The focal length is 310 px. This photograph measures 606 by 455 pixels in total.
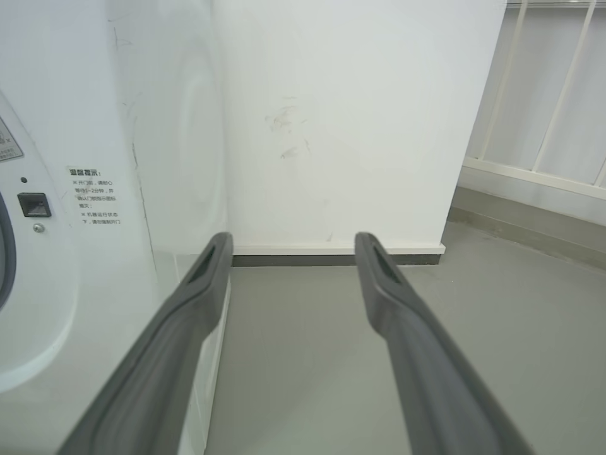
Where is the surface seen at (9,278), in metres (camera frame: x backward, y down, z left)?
(-0.287, 0.051, 0.291)

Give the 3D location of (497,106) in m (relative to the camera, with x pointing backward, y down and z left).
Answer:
(-1.354, -0.523, -0.838)

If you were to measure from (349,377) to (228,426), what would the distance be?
0.269 metres

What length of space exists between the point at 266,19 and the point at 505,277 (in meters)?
1.064

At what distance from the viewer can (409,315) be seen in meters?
0.080

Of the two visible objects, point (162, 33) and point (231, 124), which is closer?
point (162, 33)

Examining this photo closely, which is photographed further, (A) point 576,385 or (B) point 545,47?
(B) point 545,47

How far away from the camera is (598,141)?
1222mm

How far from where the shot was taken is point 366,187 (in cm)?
93.7

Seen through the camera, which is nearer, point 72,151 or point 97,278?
point 72,151

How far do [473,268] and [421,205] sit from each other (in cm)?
33.0

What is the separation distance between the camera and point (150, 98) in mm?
257

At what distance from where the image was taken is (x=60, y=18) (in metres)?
0.180

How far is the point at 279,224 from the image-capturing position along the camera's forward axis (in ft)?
3.196

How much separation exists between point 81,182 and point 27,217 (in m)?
0.083

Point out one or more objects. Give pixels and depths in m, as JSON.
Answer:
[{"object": "white wall", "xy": [342, 126], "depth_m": 0.848}, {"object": "pale railing", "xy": [581, 94], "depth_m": 1.202}]

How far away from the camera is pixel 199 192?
45.9 cm

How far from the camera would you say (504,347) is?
31.05 inches
